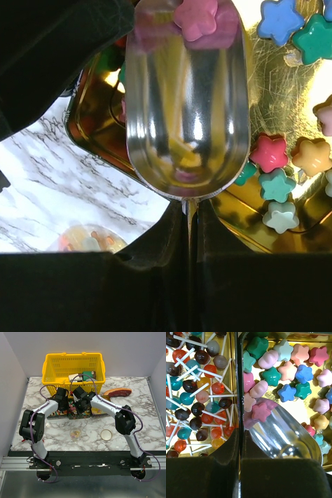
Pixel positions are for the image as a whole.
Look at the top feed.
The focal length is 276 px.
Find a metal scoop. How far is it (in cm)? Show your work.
Pixel: (190, 125)
Edges: (125, 101), (248, 98)
Span in pixels = sqrt((248 - 125)^2 + (101 - 98)^2) = 123 px
Physical span: about 5.8 cm
Depth = focal length * physical span / span in pixels = 276 * 5.8 / 123 = 13.0 cm
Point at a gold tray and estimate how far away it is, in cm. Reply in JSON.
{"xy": [287, 76], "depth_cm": 16.1}
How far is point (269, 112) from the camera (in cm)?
17.2
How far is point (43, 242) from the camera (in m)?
0.266
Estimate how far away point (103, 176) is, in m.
0.219
